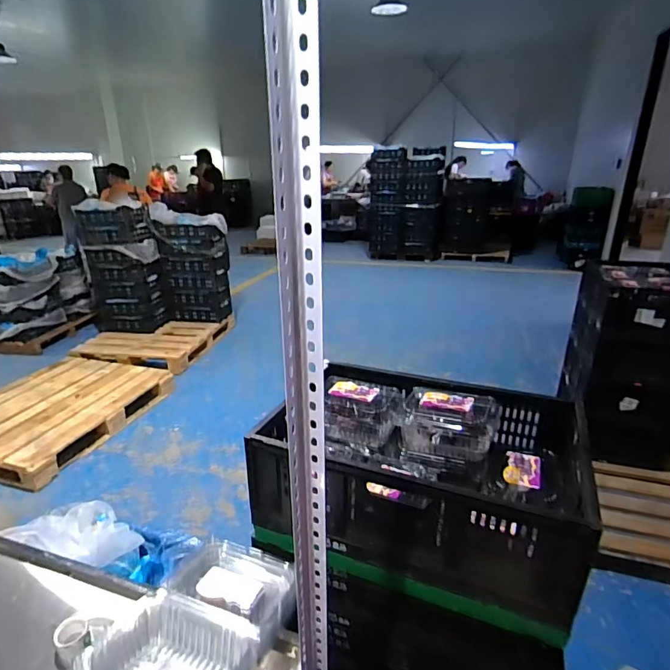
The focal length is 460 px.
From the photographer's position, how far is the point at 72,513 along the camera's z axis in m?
1.39

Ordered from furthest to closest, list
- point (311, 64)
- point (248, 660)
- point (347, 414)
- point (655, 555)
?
point (655, 555) > point (347, 414) > point (248, 660) > point (311, 64)

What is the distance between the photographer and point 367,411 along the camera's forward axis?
1.04m

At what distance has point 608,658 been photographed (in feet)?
5.00

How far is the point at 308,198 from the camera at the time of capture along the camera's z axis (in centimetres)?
43.7

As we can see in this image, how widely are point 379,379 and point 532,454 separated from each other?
38.8cm

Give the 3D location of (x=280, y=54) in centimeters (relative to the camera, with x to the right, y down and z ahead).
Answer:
(-4.6, -23.2, 39.2)

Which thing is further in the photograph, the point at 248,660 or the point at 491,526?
the point at 491,526

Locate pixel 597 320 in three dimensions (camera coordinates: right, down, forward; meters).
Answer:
(1.235, -0.063, 2.249)

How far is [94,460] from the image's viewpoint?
2.51 metres

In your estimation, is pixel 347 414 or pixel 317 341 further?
pixel 347 414

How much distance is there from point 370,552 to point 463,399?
38.4cm

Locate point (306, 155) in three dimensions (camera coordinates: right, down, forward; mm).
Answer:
(-26, -161, 424)

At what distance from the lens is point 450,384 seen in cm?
107.7

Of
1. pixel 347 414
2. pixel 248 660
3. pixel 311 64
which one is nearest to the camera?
pixel 311 64

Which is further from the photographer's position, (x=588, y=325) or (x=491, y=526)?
(x=588, y=325)

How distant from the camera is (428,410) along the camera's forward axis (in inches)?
40.09

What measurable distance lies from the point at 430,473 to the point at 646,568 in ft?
5.91

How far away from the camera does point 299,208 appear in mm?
444

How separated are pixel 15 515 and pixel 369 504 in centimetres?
210.7

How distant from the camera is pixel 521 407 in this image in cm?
107.4

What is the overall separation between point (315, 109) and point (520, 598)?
81.8 cm

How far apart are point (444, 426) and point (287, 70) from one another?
2.572ft
